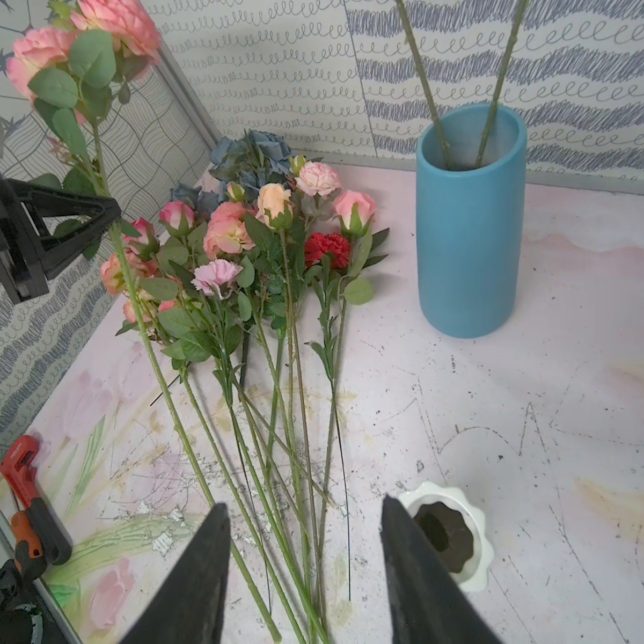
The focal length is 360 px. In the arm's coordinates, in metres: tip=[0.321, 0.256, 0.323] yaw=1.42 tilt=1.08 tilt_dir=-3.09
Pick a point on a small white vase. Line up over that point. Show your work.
Small white vase: pixel (471, 578)
Going straight down, the gripper lands at: (414, 556)
Gap right in the picture ≈ 0.042 m
Gap up in the picture ≈ -0.013 m
Picture right, in the arm's axes = (cos(yaw), sin(yaw)) = (cos(1.42), sin(1.42)) = (0.150, 0.989)
Picture up, in the arm's axes = (-sin(yaw), cos(yaw)) = (-0.989, 0.150)
Move = gap right × picture right + gap up × picture up = 0.042 × (0.150, 0.989) + (-0.013) × (-0.989, 0.150) = (0.019, 0.040) m
Goal = tip + move = (0.321, 0.256) + (0.019, 0.040) = (0.340, 0.296) m
Length of the move = √(0.019² + 0.040²) = 0.044 m
Lined up to begin with (within 0.02 m)? 0.044 ≥ 0.02, so no
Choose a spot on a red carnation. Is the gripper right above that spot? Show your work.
Red carnation: pixel (321, 244)
Going straight down, the gripper lands at: (414, 556)
Gap right in the picture ≈ -0.058 m
Gap up in the picture ≈ 0.312 m
Picture right, in the arm's axes = (cos(yaw), sin(yaw)) = (cos(1.42), sin(1.42)) = (0.150, 0.989)
Picture up, in the arm's axes = (-sin(yaw), cos(yaw)) = (-0.989, 0.150)
Move = gap right × picture right + gap up × picture up = -0.058 × (0.150, 0.989) + 0.312 × (-0.989, 0.150) = (-0.317, -0.011) m
Goal = tip + move = (0.321, 0.256) + (-0.317, -0.011) = (0.004, 0.245) m
Length of the move = √((-0.317)² + (-0.011)²) = 0.317 m
Lined up (within 0.02 m)? 0.317 ≥ 0.02, so no
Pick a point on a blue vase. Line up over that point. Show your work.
Blue vase: pixel (468, 202)
Going straight down, the gripper lands at: (414, 556)
Gap right in the picture ≈ 0.086 m
Gap up in the picture ≈ 0.191 m
Picture right, in the arm's axes = (cos(yaw), sin(yaw)) = (cos(1.42), sin(1.42)) = (0.150, 0.989)
Picture up, in the arm's axes = (-sin(yaw), cos(yaw)) = (-0.989, 0.150)
Move = gap right × picture right + gap up × picture up = 0.086 × (0.150, 0.989) + 0.191 × (-0.989, 0.150) = (-0.176, 0.114) m
Goal = tip + move = (0.321, 0.256) + (-0.176, 0.114) = (0.145, 0.370) m
Length of the move = √((-0.176)² + 0.114²) = 0.210 m
Lined up to begin with (within 0.02 m)? 0.210 ≥ 0.02, so no
